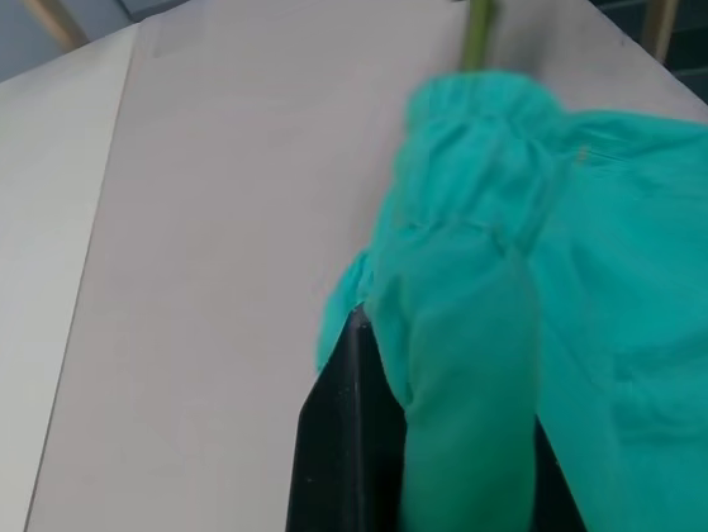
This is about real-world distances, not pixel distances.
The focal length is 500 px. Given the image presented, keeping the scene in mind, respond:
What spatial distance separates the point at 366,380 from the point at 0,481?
27.7 centimetres

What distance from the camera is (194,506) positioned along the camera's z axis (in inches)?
8.17

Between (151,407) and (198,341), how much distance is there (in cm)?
4.0

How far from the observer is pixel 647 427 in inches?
5.98

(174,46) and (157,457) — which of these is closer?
(157,457)

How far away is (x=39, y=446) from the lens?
0.253m

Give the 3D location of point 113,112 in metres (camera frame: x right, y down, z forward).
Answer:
(-0.226, -0.145, 0.463)

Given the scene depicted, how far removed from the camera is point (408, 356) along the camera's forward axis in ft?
0.214

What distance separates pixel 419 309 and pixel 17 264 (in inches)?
15.51

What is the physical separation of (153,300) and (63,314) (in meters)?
0.070

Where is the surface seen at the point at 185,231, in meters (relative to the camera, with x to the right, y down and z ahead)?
(-0.110, -0.022, 0.321)

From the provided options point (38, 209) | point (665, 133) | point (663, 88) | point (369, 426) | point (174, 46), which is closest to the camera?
point (369, 426)

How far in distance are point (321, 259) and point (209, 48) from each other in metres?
0.318

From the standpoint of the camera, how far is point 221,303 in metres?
0.272

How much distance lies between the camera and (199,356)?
255 mm

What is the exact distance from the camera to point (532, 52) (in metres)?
0.320

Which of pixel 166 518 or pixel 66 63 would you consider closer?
pixel 166 518

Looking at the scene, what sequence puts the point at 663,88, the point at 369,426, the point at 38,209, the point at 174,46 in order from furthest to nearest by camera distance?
the point at 174,46
the point at 38,209
the point at 663,88
the point at 369,426

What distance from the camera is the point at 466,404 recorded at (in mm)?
60

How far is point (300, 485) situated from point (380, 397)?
0.015m

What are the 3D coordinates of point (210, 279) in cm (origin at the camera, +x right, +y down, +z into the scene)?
(-8.3, 0.8, 28.6)

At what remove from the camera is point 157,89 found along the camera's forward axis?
462 millimetres

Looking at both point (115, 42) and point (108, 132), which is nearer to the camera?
point (108, 132)
